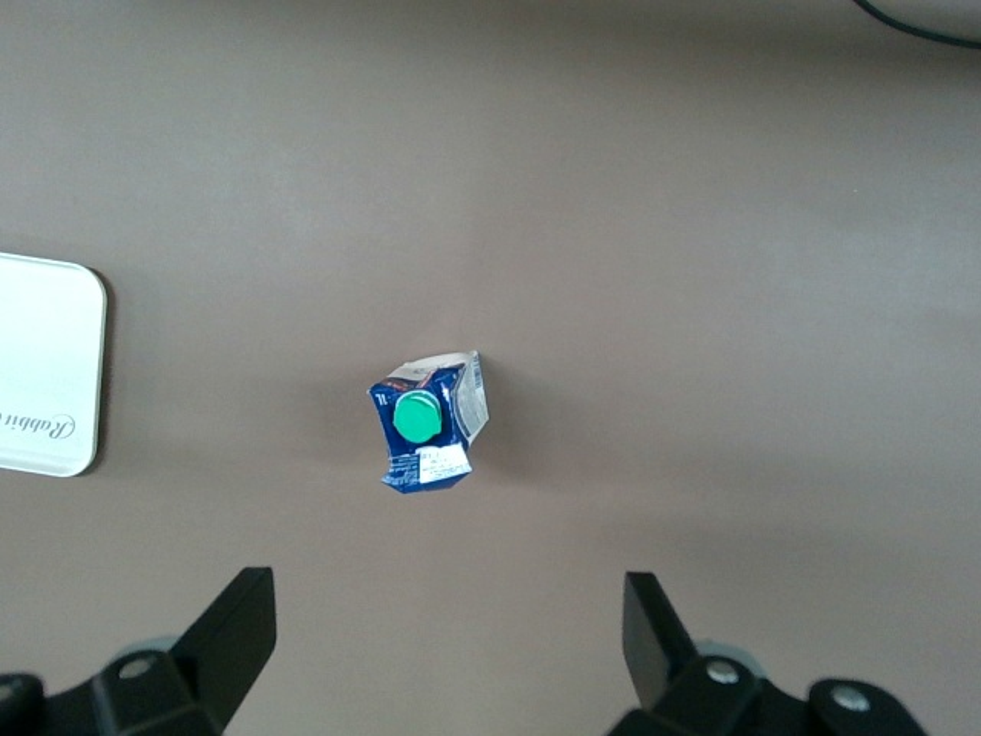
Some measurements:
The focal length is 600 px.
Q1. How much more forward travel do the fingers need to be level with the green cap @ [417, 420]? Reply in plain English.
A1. Approx. 0.248 metres.

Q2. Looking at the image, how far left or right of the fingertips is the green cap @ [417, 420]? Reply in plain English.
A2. Maybe 0.040 metres to the left.

